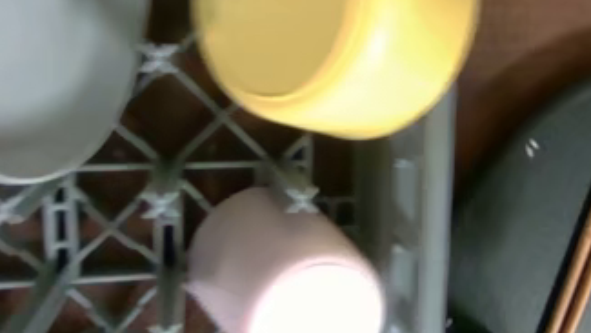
Looking through the camera, point (259, 20) is about 22.2 centimetres away.
The camera sees point (277, 191) at a depth of 27.1 centimetres.
From point (584, 255) to point (259, 20) it is 26.2 centimetres.
